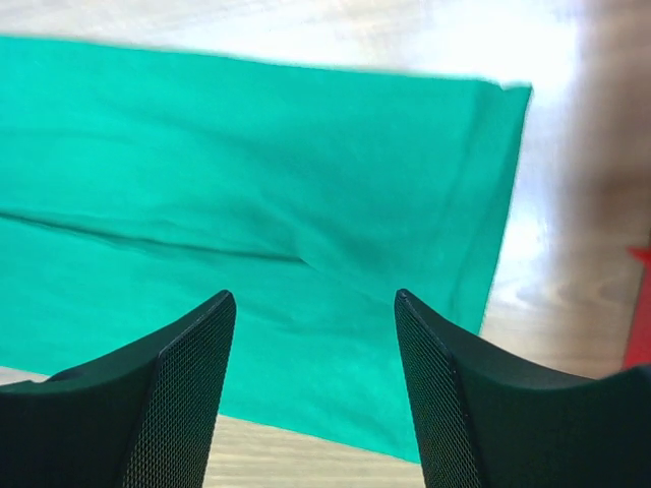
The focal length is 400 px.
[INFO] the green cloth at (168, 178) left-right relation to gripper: Left
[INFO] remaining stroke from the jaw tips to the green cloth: 0.105 m
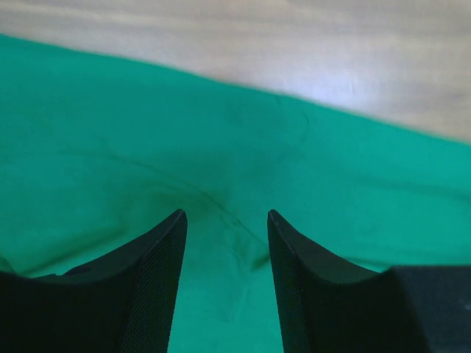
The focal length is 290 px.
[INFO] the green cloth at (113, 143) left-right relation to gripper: Left
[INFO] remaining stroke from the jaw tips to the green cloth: 0.054 m
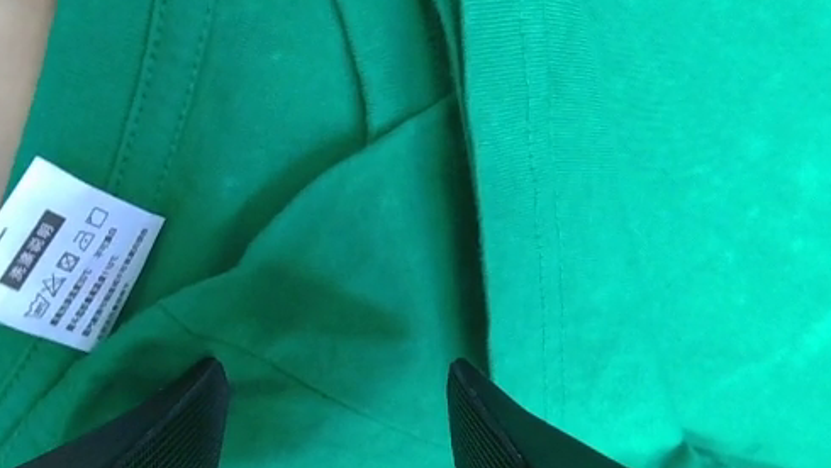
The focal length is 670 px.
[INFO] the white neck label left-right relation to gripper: Left
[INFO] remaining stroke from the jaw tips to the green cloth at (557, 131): 0.042 m
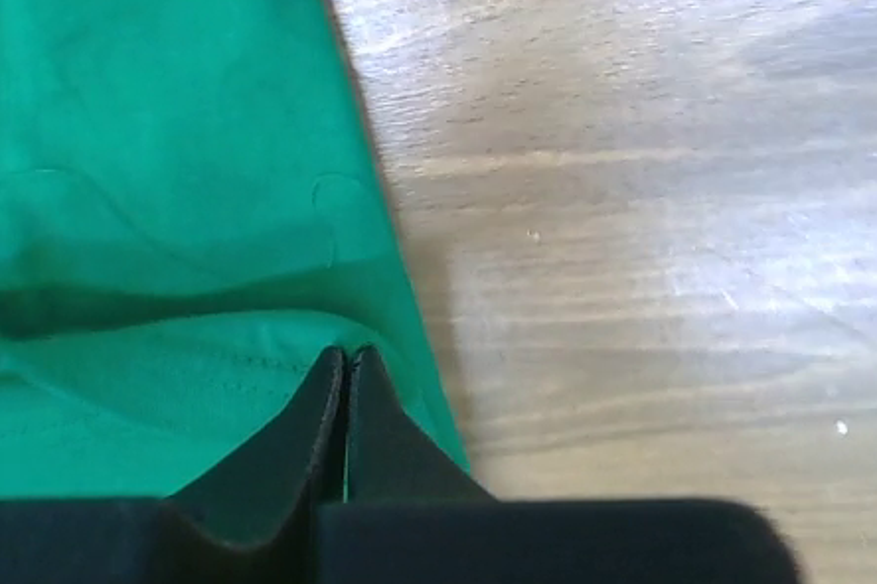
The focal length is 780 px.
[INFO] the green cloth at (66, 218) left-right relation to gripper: Left
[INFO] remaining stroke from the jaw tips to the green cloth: 0.052 m
